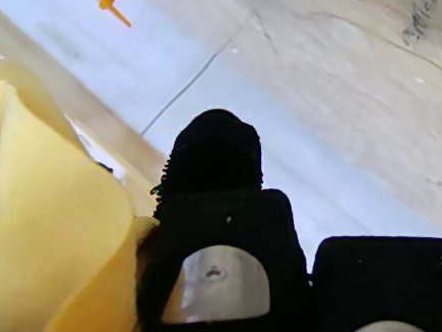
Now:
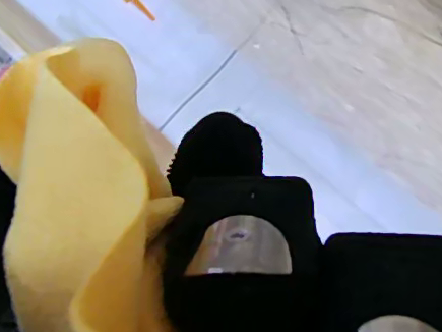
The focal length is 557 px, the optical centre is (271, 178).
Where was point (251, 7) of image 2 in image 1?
[226, 12]
